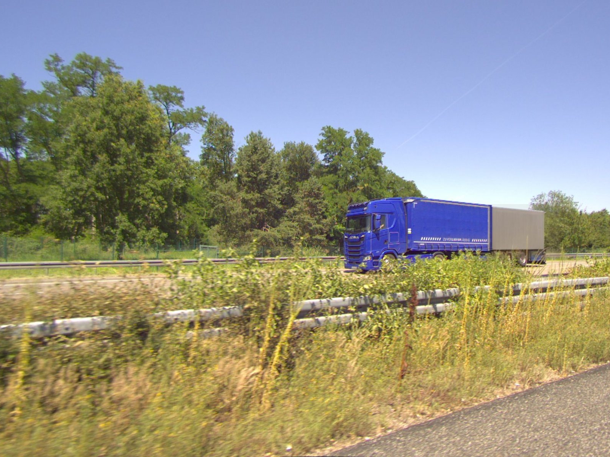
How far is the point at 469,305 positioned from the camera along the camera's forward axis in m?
5.00

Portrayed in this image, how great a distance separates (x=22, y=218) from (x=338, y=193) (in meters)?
46.1

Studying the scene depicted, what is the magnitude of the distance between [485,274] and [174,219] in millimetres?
29514

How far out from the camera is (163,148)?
104 ft

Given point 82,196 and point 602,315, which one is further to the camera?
point 82,196

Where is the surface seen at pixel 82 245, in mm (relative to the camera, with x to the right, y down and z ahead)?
(-22048, 1606, 38250)

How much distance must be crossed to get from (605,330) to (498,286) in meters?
1.33

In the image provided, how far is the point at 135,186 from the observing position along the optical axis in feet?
95.7

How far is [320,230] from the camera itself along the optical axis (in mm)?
70677

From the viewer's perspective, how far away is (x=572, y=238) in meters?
54.2

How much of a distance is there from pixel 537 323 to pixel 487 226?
2084 centimetres

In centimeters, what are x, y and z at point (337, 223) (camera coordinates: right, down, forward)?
(592, -82, 6785)

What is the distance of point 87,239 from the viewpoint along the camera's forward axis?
40.8m

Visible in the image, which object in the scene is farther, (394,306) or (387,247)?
(387,247)

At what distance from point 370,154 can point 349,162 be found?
17.3 feet

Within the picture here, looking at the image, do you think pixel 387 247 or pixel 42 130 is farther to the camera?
pixel 42 130

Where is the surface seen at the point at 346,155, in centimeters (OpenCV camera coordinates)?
(820, -1370, 7286)

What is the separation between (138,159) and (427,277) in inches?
1113

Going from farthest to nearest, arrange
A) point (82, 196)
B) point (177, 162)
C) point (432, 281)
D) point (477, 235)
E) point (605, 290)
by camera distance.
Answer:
point (177, 162) > point (82, 196) > point (477, 235) > point (605, 290) > point (432, 281)

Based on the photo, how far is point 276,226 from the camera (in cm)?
4333

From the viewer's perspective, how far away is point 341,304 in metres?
4.15

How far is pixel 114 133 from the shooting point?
31.4 metres

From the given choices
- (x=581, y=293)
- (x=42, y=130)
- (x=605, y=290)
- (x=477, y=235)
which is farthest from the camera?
(x=42, y=130)
